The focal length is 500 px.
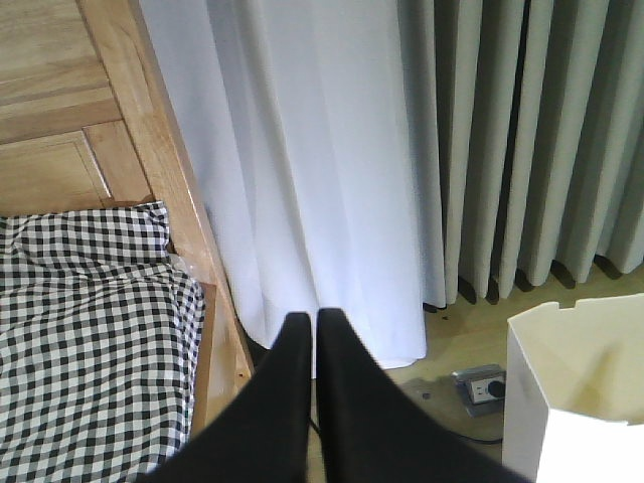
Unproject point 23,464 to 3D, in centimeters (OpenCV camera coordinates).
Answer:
(-32.0, 27.1, 56.2)

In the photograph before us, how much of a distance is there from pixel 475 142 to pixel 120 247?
783 millimetres

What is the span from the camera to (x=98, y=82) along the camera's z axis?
2.426ft

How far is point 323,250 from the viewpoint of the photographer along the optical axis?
993mm

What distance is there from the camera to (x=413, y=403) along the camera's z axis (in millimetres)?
80

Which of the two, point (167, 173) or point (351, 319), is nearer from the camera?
point (167, 173)

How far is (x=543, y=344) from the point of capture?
761 mm

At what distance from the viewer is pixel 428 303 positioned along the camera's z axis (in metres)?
1.336

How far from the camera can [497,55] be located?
999mm

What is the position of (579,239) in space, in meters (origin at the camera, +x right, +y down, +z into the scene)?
(0.696, 0.047, 1.306)

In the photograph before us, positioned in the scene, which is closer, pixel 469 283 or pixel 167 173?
pixel 167 173

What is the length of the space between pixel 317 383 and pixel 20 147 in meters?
0.829

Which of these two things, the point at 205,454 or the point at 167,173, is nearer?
the point at 205,454

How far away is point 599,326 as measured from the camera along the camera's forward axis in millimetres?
747

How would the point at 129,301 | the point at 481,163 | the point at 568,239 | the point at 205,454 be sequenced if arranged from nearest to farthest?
the point at 205,454 < the point at 129,301 < the point at 481,163 < the point at 568,239

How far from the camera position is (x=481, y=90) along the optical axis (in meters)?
1.072

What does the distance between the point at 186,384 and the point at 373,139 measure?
53.7 centimetres

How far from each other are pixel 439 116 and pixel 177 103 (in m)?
0.543

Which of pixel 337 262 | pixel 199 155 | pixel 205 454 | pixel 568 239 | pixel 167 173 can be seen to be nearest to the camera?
pixel 205 454

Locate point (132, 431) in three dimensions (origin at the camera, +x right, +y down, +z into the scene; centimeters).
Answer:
(-20.6, 24.3, 58.6)

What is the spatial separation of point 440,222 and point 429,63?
379 millimetres

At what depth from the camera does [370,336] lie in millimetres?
1141

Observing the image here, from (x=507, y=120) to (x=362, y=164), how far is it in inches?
13.68
